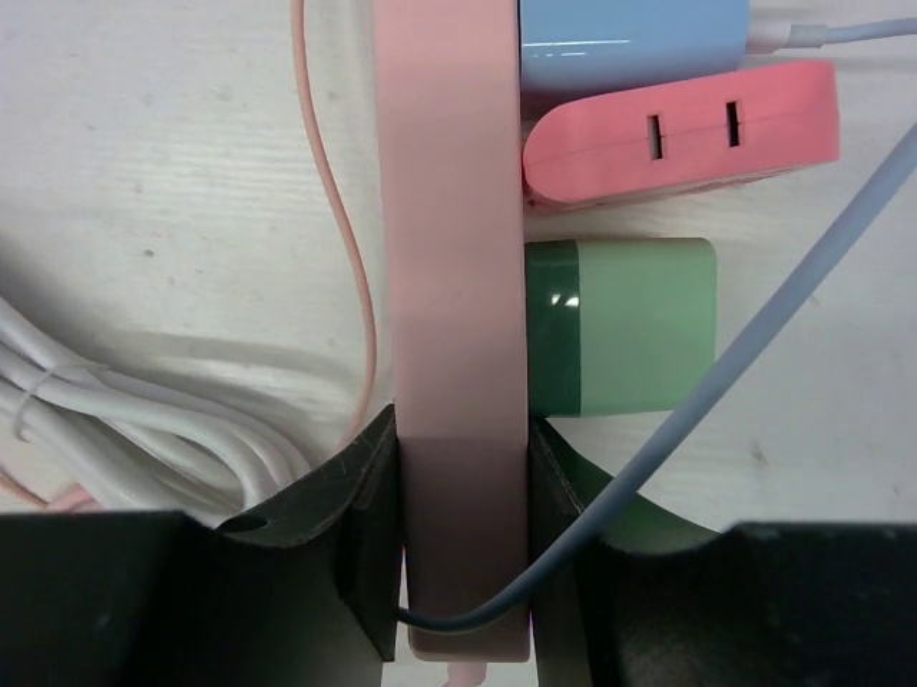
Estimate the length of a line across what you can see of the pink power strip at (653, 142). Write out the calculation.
Actual span ≈ 5.9 cm
Edge pixels: (523, 165), (837, 111)
Span in pixels = √((837 - 523)² + (165 - 111)²) = 319 px
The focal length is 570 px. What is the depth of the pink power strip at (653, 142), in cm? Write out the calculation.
Depth = focal length · actual span / span in pixels = 570 · 5.9 / 319 = 10.5 cm
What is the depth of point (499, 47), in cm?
10.8
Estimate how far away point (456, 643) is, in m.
0.12
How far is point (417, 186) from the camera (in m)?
0.11
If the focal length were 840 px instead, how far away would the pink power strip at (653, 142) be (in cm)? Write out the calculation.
Depth = focal length · actual span / span in pixels = 840 · 5.9 / 319 = 15.5 cm
